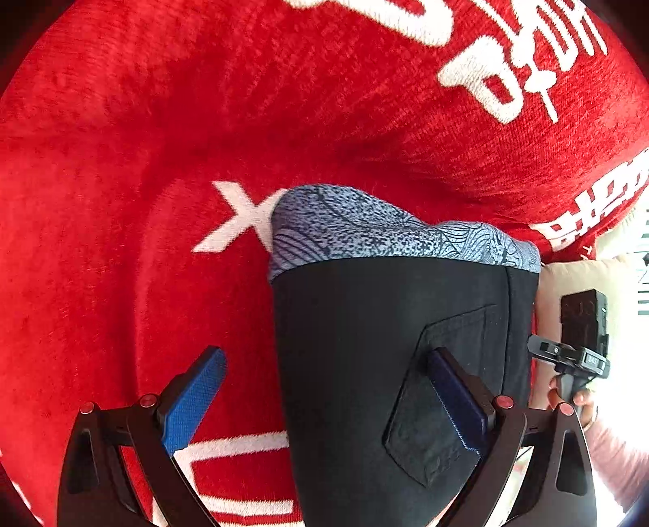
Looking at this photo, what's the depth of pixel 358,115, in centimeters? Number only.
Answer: 11.4
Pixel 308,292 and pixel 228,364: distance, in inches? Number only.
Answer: 3.1
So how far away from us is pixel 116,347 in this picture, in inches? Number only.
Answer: 4.3
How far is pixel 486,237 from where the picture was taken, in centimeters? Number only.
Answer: 14.7
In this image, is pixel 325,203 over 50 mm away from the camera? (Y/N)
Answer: Y.
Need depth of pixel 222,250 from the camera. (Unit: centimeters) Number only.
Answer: 14.5
